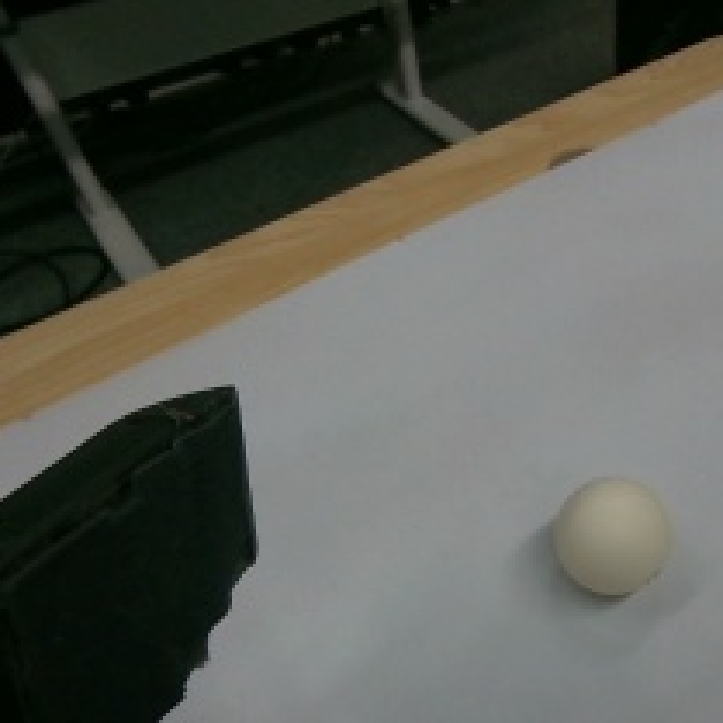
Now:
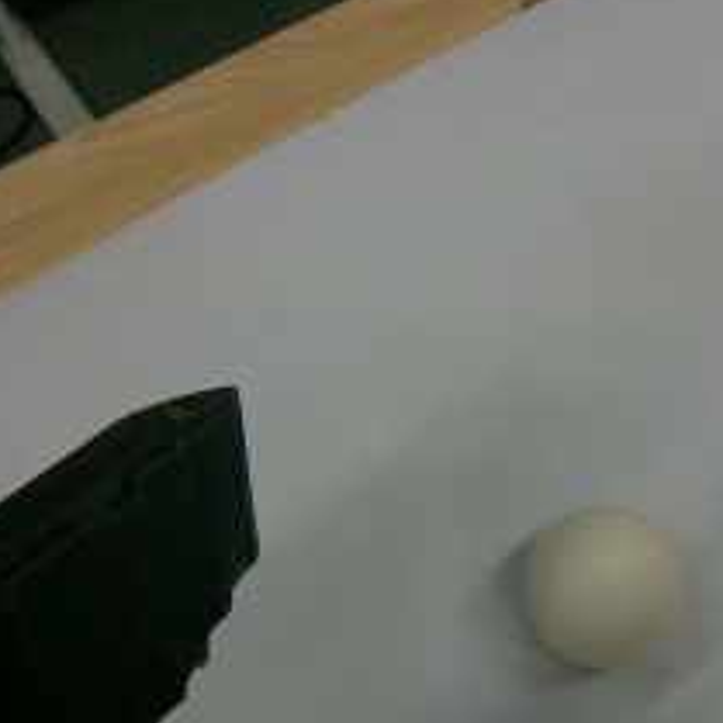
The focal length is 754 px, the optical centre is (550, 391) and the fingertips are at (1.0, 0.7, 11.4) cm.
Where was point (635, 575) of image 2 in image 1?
[628, 515]
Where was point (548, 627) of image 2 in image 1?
[566, 561]
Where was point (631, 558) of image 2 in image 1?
[624, 503]
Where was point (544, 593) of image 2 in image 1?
[563, 530]
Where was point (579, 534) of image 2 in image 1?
[587, 494]
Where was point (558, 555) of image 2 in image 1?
[570, 509]
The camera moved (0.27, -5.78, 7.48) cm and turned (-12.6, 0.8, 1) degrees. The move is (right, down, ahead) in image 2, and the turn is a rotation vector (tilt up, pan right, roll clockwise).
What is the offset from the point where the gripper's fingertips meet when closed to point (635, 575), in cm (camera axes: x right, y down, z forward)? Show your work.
Same point in image 1: (628, 515)
Lens distortion: small
With the camera's turn undone = (628, 515) rotated by (12.6, -0.8, -1) degrees = (617, 347)
Shift in y = 347 - 575 = -228 px
Pixels from centre = 347 - 391 = -44 px
Depth = (focal length * move down - pixels from centre * move ahead) / shift = (754 * (-5.78) - (-44) * 7.48) / (-228) = (-4358.12 - (-329.12)) / (-228) = -4029 / (-228) = 17.7 cm
Right of the camera = (x - centre x) * depth / focal length = (635 - 550) * 17.7 / 754 = 2.0 cm
Down from the camera = (y - centre y) * depth / focal length = (575 - 391) * 17.7 / 754 = 4.3 cm
Offset = (right, down, depth) - fingertips = (2.0, 4.3, 17.7) - (1.0, 0.7, 11.4) = (1.0, 3.6, 6.3) cm
Between the fingers? no
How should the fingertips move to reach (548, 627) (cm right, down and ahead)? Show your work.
Same point in image 1: (566, 561)
Lens distortion: small
With the camera's turn undone = (566, 561) rotated by (12.6, -0.8, -1) degrees = (557, 392)
Shift in y = 392 - 627 = -235 px
Pixels from centre = 392 - 391 = 1 px
Depth = (focal length * move down - pixels from centre * move ahead) / shift = (754 * (-5.78) - 1 * 7.48) / (-235) = (-4358.12 - 7.48) / (-235) = -4365.6 / (-235) = 18.6 cm
Right of the camera = (x - centre x) * depth / focal length = (548 - 550) * 18.6 / 754 = 0.0 cm
Down from the camera = (y - centre y) * depth / focal length = (627 - 391) * 18.6 / 754 = 5.8 cm
Offset = (right, down, depth) - fingertips = (0.0, 5.8, 18.6) - (1.0, 0.7, 11.4) = (-1.0, 5.1, 7.2) cm
Between the fingers? no
